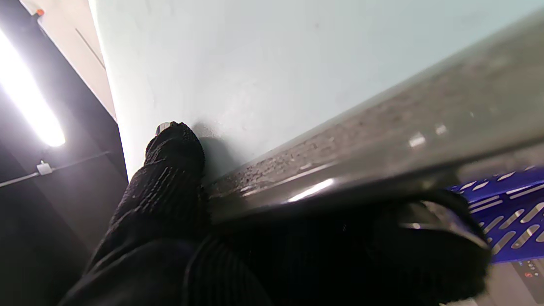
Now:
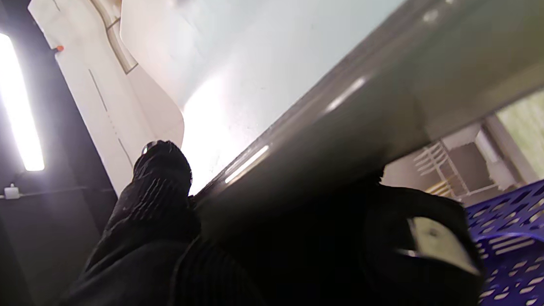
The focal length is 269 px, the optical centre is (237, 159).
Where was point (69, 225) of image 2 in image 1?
[104, 189]
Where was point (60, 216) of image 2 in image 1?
[93, 183]
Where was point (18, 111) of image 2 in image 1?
[24, 90]
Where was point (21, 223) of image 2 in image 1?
[61, 195]
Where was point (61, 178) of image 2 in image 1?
[84, 147]
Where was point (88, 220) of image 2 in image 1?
[120, 182]
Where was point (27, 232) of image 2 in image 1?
[69, 201]
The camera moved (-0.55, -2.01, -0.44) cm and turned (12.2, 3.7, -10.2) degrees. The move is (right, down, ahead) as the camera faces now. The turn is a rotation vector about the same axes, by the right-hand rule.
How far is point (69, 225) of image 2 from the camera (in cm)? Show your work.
Match in image 1: (104, 189)
Lens distortion: small
Corrected for the turn = (104, 189) rotated by (-12.2, -3.7, 10.2) degrees = (67, 223)
Disparity in x = 67 - 69 = -2 px, too small to triangulate
Estimated depth ≈ 190.4 cm
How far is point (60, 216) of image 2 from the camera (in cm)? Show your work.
Match in image 1: (93, 183)
Lens distortion: small
Corrected for the turn = (93, 183) rotated by (-12.2, -3.7, 10.2) degrees = (57, 215)
Disparity in x = 57 - 60 = -3 px, too small to triangulate
Estimated depth ≈ 190.2 cm
